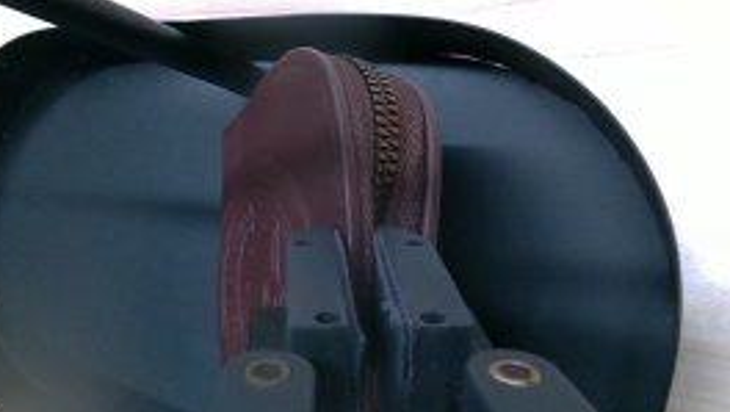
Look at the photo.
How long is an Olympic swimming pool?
An Olympic swimming pool is 50 metres long.

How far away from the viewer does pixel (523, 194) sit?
16.7 centimetres

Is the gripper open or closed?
The gripper is nearly closed, with its jaws pinched around something thin.

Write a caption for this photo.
A gripper holds a maroon zipped pouch over a dark, round-cornered tray.

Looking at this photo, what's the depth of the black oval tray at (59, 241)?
25.3 centimetres

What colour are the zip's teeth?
Dark brass or bronze.

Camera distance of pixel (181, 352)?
21.5 centimetres

